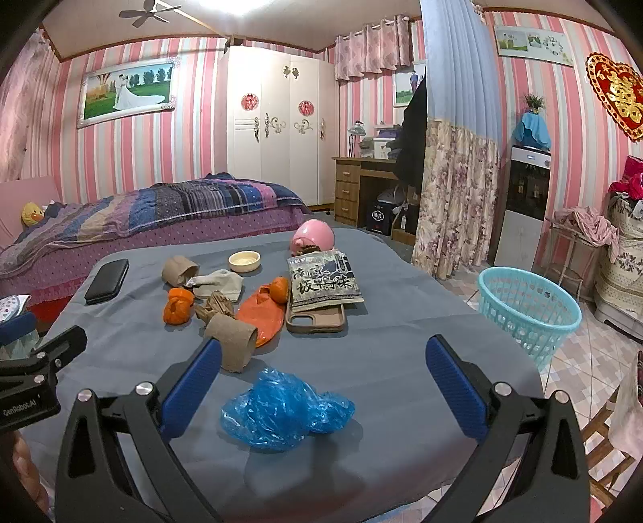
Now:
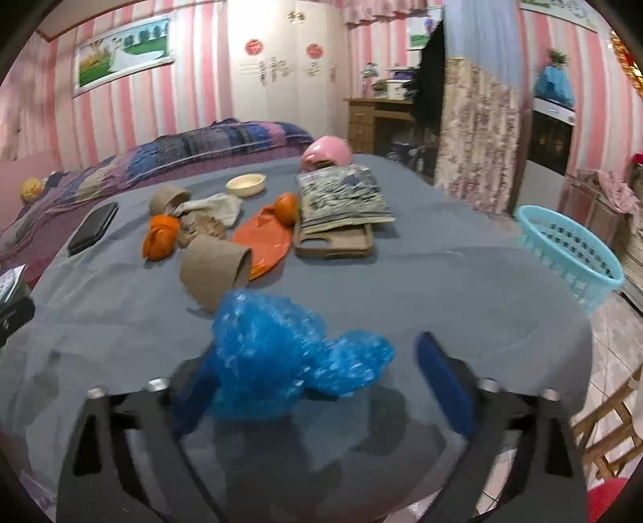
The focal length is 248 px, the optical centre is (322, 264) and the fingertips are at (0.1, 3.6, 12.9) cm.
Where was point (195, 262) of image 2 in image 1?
[215, 335]
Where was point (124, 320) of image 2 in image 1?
[155, 371]
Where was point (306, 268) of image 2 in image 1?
[295, 340]
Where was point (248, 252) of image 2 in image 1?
[255, 330]
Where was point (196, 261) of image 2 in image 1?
[215, 334]
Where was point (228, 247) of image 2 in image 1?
[241, 326]
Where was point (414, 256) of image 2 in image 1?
[379, 329]
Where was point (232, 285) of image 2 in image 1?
[244, 353]
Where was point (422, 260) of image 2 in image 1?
[383, 332]
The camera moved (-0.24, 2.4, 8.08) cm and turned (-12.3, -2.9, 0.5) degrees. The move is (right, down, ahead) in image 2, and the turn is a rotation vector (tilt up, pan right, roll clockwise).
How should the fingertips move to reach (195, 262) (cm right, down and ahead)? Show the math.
In image 1: (215, 335)
Lens distortion: small
Corrected for the turn = (215, 335) rotated by (12.3, 2.9, -0.5) degrees = (234, 280)
Disparity in x = 234 - 195 = 39 px
Pixels from centre = 234 - 322 = -88 px
Depth = (focal length * move right - pixels from centre * move ahead) / disparity = (248 * (-0.24) - (-88) * 8.08) / 39 = (-59.52 - (-711.04)) / 39 = 651.52 / 39 = 16.7 cm
Right of the camera: about -9.4 cm
Down from the camera: about -0.1 cm
From the fingertips = (right, down, depth) - fingertips = (-9.4, -0.1, 16.7) - (0.1, 3.6, 12.9) = (-9.5, -3.7, 3.8) cm
Would closing now pinch that exact spot? no
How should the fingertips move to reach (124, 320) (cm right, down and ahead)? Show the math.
In image 1: (155, 371)
Lens distortion: too large to triangulate
Depth: about 15.8 cm
Right of the camera: about -16.9 cm
Down from the camera: about 4.8 cm
From the fingertips = (right, down, depth) - fingertips = (-16.9, 4.8, 15.8) - (0.1, 3.6, 12.9) = (-17.0, 1.2, 2.9) cm
Would closing now pinch that exact spot? no
